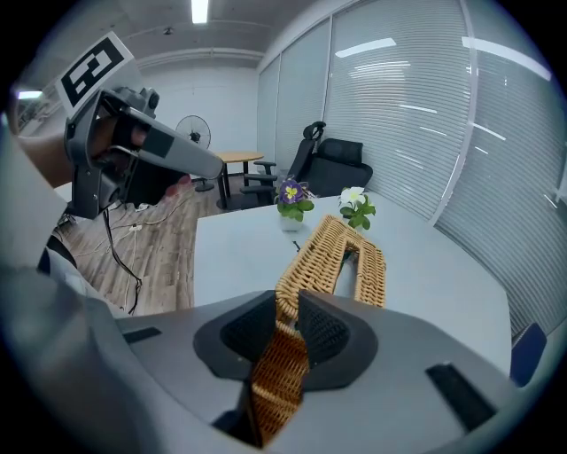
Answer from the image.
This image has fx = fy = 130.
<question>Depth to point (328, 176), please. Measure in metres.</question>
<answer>0.91 metres</answer>
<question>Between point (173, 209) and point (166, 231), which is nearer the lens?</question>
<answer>Point (166, 231)</answer>
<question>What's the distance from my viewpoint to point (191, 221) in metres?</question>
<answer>1.71 metres</answer>
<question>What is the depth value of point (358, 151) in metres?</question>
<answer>0.74 metres</answer>
